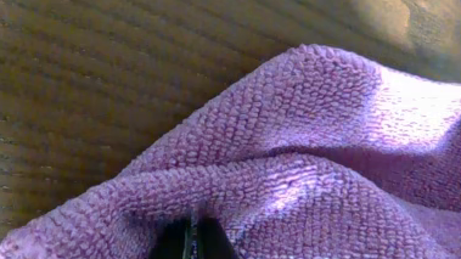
forward reach from the jaw tips to the purple terry cloth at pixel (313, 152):
0.5in
Up or down in image to aim the fingers at the purple terry cloth:
Up
the purple terry cloth left/right from fingers:
Right: 1.3in
